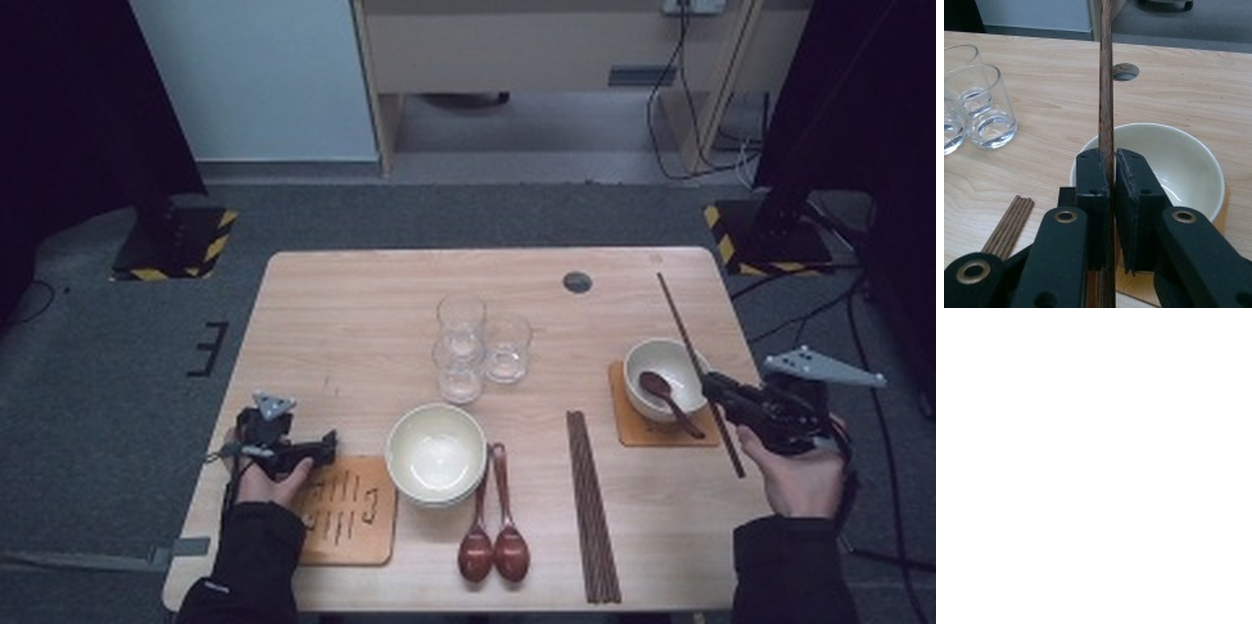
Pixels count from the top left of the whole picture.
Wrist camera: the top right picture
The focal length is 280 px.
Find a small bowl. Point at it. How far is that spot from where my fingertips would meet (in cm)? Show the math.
Where the fingertips would meet: pixel (1104, 170), depth ≈ 11.2 cm
Small bowl: pixel (1184, 163), depth ≈ 25.5 cm
Ahead = object depth - fingertip depth = 25.5 - 11.2 = 14.3 cm
Right of the fingertips ≈ 8.4 cm
Down from the fingertips ≈ 0.2 cm
Straight-line distance = √(ahead² + right² + down²) = √(14.3² + 8.4² + 0.2²) = 16.6 cm
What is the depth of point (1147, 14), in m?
1.798
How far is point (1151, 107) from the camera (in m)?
0.377
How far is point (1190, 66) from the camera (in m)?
0.426
